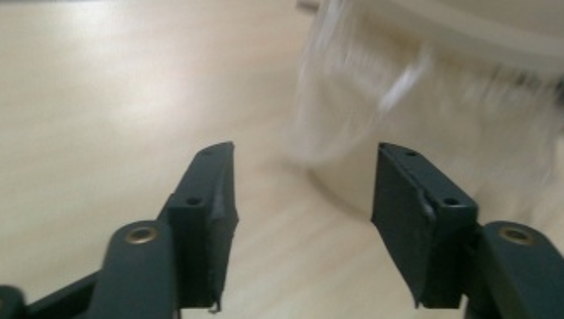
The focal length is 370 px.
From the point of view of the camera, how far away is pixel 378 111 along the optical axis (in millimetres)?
172

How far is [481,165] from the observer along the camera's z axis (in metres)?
0.189

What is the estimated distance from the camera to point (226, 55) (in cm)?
37.2

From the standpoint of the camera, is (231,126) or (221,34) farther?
(221,34)

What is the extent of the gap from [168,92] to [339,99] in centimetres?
17.1

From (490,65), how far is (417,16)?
3.7 centimetres

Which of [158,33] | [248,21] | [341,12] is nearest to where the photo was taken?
[341,12]

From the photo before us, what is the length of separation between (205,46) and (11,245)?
258mm

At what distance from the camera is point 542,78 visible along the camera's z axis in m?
0.162

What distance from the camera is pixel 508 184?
0.660 feet

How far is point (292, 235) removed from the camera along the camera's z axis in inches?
8.72

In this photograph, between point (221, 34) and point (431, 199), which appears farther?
point (221, 34)

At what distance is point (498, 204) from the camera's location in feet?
0.915

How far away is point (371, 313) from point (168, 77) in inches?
9.77

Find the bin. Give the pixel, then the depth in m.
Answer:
(453, 73), 0.162 m

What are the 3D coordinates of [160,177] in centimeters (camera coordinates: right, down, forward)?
(-7.9, 1.1, 23.5)

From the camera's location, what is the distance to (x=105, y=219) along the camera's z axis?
20.5 centimetres

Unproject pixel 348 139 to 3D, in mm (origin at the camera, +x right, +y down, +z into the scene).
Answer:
(35, -10, 196)
